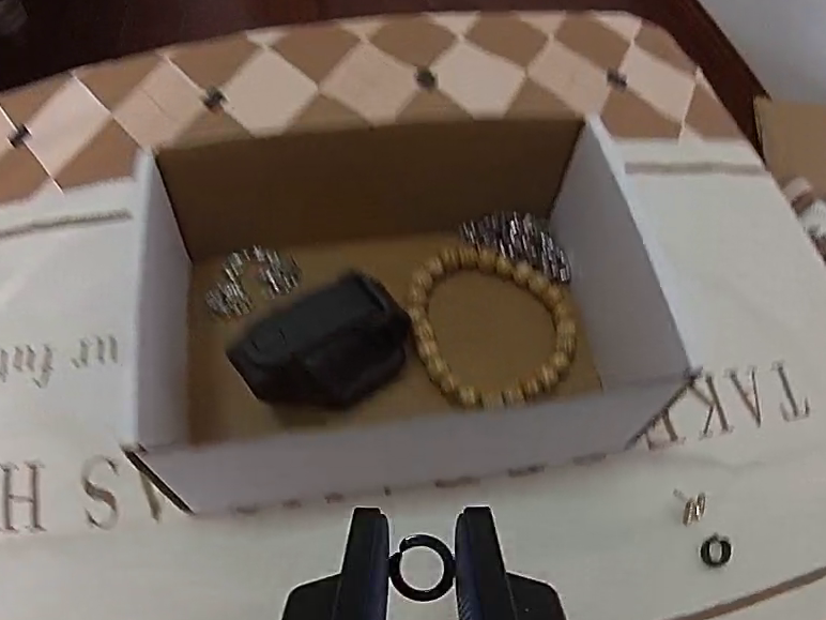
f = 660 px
Which side of the black watch needs a block so the gold earring can't slide sideways into it, left or right, from the camera's view?
right
If detections are sorted by top-left-origin y in ascending order, which comes first, the black watch or the gold earring?
the black watch
If the black watch started tipping sideways toward the gold earring, which side of the black watch, left or right as the camera sees it, would need a brace?
right
Pulling a blind down over this picture from the top, which disappears first: the black watch or the gold earring?
the black watch
